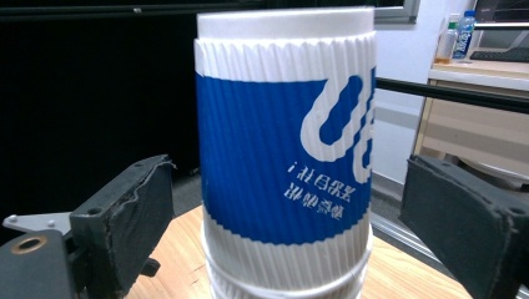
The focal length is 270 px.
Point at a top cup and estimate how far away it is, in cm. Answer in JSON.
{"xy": [283, 155], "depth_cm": 8.0}
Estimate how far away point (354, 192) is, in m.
0.091
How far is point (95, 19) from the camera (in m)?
0.978
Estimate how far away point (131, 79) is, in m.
1.182
